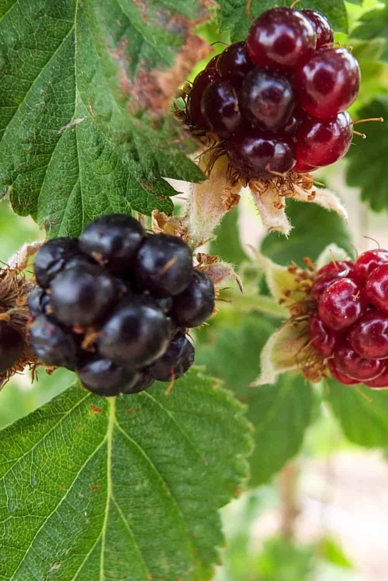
distance from camera to the ripe black blackberry at [117, 306] - 9 cm
distance from camera to the spot at pixel [239, 149] - 11 cm
distance from camera to the spot at pixel [68, 73] - 11 cm
distance from camera to the spot at pixel [314, 125] - 10 cm
distance from camera to the spot at pixel [87, 47] - 11 cm
